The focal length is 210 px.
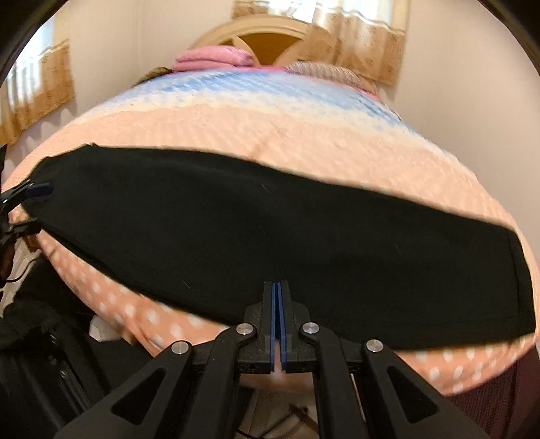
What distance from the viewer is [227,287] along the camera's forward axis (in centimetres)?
11.5

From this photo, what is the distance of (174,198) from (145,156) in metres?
0.092

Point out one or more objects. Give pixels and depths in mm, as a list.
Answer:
- pants (270, 236): 137 mm

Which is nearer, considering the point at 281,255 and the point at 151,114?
the point at 281,255

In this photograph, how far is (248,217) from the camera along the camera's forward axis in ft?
0.481

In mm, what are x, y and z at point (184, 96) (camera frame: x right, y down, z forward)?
(-270, -420, 506)

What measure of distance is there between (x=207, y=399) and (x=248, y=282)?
78 mm

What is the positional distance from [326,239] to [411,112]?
1993mm

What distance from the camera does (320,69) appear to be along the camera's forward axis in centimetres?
115.5

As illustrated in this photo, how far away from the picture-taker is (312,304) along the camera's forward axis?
0.354ft

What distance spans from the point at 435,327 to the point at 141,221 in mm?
222

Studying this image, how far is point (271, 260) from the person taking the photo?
4.94 inches

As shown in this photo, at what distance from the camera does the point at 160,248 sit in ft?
0.414

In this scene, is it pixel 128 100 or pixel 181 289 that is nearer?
pixel 181 289

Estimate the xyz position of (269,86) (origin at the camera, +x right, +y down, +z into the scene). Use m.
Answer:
(-0.005, -0.588, 0.693)

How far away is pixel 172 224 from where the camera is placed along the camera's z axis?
0.459 ft

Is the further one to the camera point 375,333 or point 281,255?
point 281,255

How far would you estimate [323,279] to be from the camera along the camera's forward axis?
0.385 ft
